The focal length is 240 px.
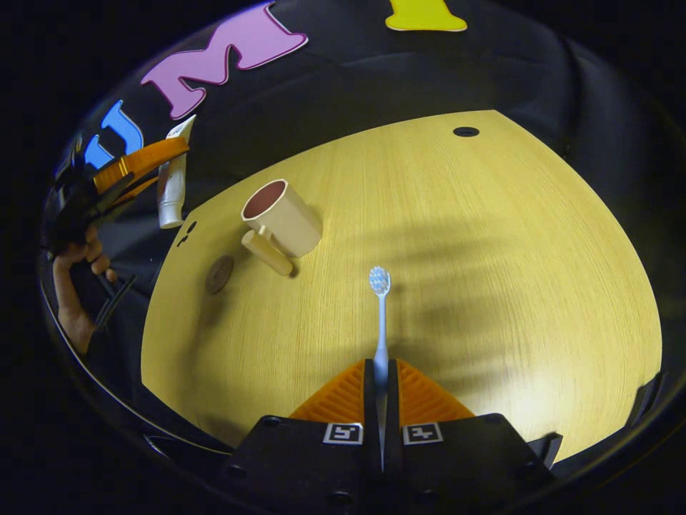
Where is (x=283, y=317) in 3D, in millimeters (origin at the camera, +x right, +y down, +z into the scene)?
(-82, 89, 293)

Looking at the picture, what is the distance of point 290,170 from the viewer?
534mm

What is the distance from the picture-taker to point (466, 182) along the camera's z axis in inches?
11.11

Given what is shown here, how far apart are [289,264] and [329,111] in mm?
409

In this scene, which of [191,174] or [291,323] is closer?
[291,323]

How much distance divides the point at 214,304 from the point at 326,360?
0.898 ft

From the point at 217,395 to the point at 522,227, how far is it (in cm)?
52.0

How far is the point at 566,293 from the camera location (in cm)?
14.8

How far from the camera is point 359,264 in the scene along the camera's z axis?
28.6cm

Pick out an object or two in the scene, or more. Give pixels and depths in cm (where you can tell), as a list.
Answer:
- cup [281,218]: 28.0 cm
- toothbrush [381,315]
- small round coaster [219,273]: 42.7 cm
- toothpaste [171,190]
- desktop [492,272]: 20.3 cm

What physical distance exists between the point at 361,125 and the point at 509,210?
423mm

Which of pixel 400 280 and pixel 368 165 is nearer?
pixel 400 280

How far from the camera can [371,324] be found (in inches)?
9.24

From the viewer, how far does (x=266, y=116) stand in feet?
1.384

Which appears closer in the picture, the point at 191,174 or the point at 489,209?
the point at 489,209

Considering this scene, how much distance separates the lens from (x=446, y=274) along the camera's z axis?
22.7cm

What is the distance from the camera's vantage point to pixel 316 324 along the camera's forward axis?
264mm

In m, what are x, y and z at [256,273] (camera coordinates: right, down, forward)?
(-0.146, 0.029, 0.369)
